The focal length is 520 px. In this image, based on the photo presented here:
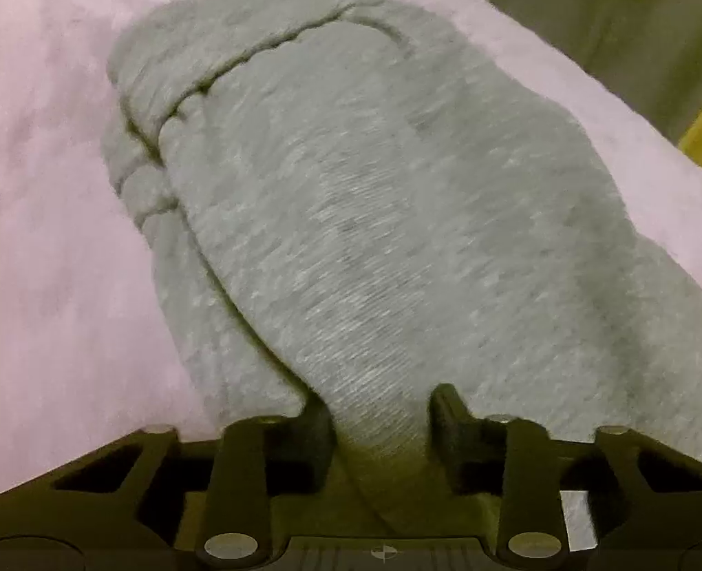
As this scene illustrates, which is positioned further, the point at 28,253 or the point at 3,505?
the point at 28,253

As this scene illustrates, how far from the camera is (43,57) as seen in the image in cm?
23.9

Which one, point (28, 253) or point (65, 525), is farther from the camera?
point (28, 253)

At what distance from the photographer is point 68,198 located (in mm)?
203

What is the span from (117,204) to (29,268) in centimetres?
4.9

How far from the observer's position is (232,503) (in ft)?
0.241

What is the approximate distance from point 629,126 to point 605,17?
674mm

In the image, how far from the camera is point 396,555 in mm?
62

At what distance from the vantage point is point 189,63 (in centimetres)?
17.3

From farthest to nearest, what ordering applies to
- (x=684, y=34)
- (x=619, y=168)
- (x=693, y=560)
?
(x=684, y=34) > (x=619, y=168) > (x=693, y=560)

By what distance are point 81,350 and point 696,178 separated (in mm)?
463

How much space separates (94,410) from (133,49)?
135 mm

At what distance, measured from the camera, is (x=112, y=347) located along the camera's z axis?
178 millimetres

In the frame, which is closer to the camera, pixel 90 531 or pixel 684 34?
pixel 90 531

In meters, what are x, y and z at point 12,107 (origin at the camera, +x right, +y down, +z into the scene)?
(-0.176, -0.091, 0.215)

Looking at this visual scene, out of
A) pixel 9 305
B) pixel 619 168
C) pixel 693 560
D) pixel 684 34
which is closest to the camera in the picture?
pixel 693 560

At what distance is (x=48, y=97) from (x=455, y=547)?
10.73 inches

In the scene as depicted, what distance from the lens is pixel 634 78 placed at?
2.923 ft

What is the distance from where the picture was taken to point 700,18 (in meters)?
0.721

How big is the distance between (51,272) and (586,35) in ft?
3.473

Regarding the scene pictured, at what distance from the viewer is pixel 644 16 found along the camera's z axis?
31.27 inches

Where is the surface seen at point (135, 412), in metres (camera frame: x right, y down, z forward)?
(-0.076, 0.045, 0.168)

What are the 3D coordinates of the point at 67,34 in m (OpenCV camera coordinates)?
(-0.174, -0.150, 0.253)
